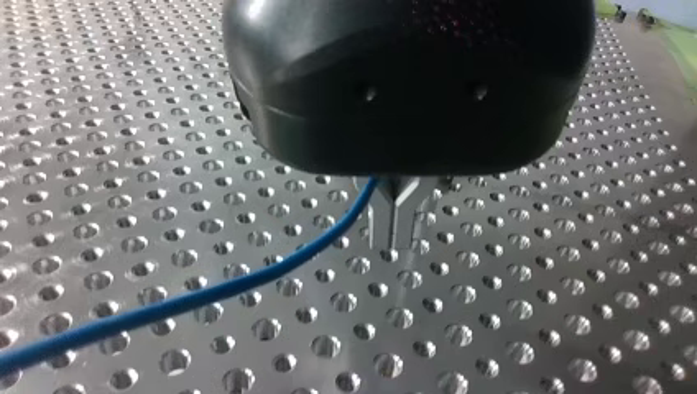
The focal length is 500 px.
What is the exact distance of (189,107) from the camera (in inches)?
10.75

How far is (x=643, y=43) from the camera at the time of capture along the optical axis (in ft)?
1.573

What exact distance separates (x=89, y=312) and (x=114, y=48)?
9.20 inches

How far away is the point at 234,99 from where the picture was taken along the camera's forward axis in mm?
286

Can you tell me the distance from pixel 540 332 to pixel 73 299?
15.4 cm

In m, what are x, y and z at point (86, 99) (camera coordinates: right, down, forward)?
(-0.144, -0.061, 0.270)

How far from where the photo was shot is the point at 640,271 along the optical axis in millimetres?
203

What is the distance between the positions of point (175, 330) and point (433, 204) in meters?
0.122

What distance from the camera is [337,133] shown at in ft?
0.274

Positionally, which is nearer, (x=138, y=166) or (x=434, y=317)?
(x=434, y=317)

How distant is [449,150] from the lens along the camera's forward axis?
86mm

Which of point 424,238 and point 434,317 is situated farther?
point 424,238

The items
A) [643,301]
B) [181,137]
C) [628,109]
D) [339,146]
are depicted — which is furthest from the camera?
[628,109]

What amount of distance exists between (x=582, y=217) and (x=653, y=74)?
0.250 meters

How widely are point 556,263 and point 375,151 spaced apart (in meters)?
0.141

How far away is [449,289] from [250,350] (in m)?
0.074

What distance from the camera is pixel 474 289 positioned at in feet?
0.601

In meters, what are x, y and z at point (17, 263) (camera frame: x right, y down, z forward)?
(-0.114, 0.017, 0.169)

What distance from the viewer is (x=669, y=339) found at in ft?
0.571

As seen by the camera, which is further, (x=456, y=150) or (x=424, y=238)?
(x=424, y=238)

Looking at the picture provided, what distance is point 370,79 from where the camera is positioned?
0.076 metres

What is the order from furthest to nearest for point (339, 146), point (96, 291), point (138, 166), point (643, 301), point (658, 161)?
point (658, 161) → point (138, 166) → point (643, 301) → point (96, 291) → point (339, 146)

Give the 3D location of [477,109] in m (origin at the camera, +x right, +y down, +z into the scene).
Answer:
(0.020, -0.016, 0.080)
